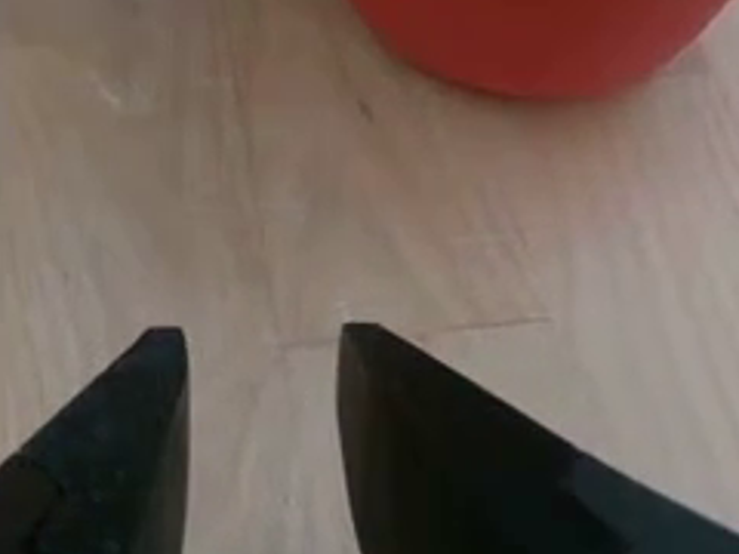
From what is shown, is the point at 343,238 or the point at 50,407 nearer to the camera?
the point at 50,407

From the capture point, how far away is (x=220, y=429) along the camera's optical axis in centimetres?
16.1

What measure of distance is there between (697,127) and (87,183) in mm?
116

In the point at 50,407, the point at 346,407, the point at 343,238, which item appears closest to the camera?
the point at 346,407

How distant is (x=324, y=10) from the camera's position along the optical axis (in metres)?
0.199

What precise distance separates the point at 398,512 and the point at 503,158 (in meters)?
0.114

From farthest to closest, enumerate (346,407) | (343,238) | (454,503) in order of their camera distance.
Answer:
1. (343,238)
2. (346,407)
3. (454,503)

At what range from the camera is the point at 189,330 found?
0.167 metres

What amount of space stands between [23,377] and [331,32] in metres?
0.091

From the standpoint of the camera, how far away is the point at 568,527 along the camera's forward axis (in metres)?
0.068

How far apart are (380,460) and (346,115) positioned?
10.8 cm

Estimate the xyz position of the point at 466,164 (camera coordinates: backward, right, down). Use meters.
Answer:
(-0.190, 0.017, -0.021)

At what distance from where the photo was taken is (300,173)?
0.600ft

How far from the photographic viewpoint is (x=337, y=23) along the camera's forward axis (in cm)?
19.9

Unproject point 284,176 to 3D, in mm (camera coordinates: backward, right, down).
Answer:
(-182, -16, -18)

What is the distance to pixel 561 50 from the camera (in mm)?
180

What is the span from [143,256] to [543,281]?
0.070 m

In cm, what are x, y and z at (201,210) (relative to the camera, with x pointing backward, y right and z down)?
(-17.6, -3.0, -1.2)

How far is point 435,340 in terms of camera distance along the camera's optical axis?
17.5 centimetres

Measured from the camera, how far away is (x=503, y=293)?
0.181 m

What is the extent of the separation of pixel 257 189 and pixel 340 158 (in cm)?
1.7

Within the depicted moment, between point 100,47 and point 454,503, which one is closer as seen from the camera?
point 454,503

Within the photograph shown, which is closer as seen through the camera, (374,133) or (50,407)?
(50,407)
